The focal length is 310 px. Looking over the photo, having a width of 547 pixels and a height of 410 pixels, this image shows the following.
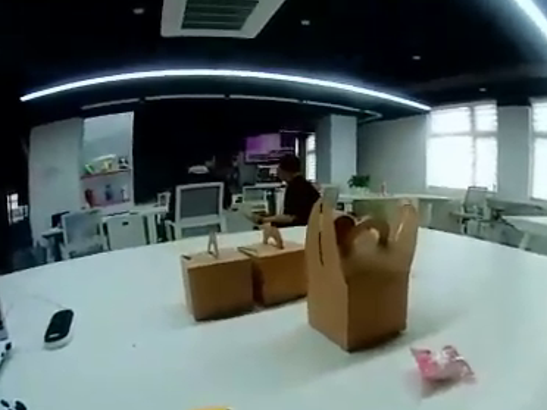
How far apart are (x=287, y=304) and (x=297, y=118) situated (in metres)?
6.03

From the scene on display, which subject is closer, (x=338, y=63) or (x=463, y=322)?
(x=463, y=322)

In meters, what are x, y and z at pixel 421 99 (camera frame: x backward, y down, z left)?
(-4.988, -2.055, -2.527)

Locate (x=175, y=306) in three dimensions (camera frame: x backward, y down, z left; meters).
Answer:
(-0.493, 0.163, 0.171)

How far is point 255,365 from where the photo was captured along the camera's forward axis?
0.30 m

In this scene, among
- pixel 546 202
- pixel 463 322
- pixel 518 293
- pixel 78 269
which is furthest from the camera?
pixel 546 202

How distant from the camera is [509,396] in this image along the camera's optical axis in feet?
0.62

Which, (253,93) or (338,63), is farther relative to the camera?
(253,93)

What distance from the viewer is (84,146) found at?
3.50m

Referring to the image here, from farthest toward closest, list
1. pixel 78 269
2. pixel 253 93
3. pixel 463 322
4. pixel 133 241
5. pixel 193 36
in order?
pixel 253 93, pixel 133 241, pixel 193 36, pixel 78 269, pixel 463 322

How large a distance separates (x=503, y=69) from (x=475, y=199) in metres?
2.15

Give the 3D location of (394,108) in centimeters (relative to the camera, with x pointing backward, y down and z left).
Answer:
(-575.5, -205.9, -231.4)

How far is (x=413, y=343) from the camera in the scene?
31.9 centimetres

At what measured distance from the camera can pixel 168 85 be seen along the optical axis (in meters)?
4.40

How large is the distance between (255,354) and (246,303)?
0.13 metres

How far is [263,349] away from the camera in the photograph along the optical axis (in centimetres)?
34.0

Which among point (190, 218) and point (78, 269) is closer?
point (78, 269)

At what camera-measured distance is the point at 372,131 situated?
6.46 meters

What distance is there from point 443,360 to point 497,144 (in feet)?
17.16

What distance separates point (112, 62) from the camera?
2932 millimetres

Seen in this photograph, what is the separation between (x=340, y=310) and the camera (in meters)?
0.33

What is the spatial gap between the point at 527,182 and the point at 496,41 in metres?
2.40

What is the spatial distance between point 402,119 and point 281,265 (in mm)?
6166
